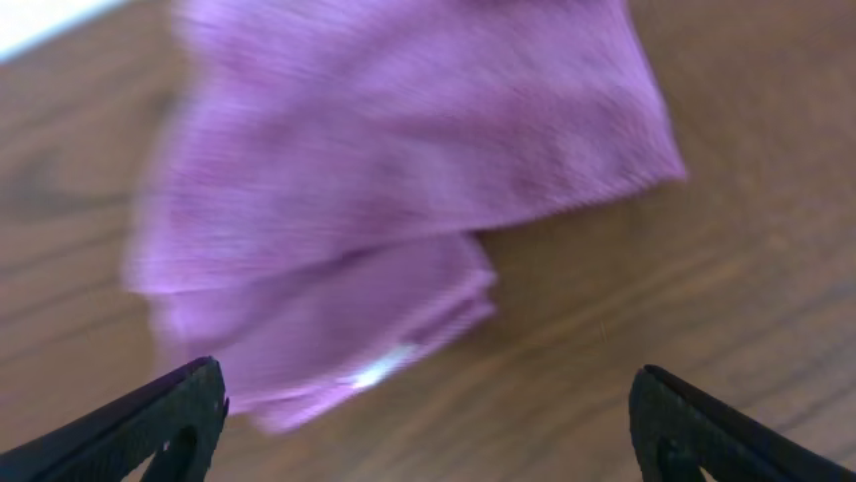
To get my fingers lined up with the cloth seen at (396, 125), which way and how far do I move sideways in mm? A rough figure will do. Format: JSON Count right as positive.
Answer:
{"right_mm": -11}
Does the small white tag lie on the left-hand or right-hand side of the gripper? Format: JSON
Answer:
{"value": "left"}
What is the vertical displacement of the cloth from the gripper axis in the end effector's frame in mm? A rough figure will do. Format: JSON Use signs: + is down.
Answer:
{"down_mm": -42}
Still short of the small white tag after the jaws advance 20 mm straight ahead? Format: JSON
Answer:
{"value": true}
